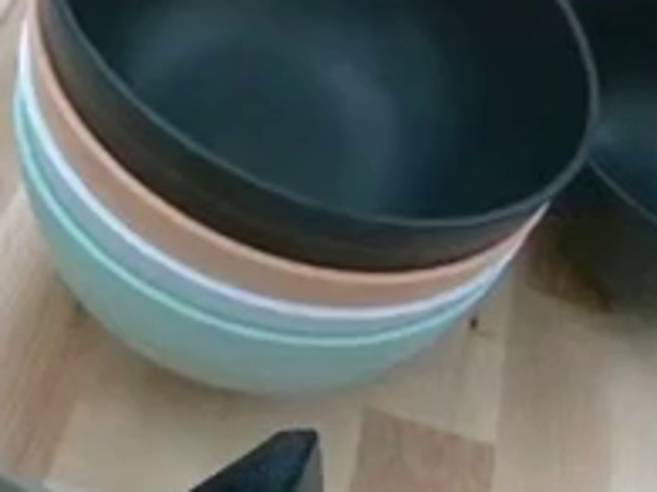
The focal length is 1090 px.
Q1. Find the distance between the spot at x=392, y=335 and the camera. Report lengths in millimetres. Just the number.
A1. 289

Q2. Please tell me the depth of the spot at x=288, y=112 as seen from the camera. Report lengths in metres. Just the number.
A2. 0.347

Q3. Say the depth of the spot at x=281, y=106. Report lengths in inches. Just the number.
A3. 13.7

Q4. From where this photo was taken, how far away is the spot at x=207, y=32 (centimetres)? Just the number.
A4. 34.4

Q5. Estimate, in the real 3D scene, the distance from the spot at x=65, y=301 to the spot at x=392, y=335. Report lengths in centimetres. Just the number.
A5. 12.1

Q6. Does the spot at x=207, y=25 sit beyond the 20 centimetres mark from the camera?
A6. Yes

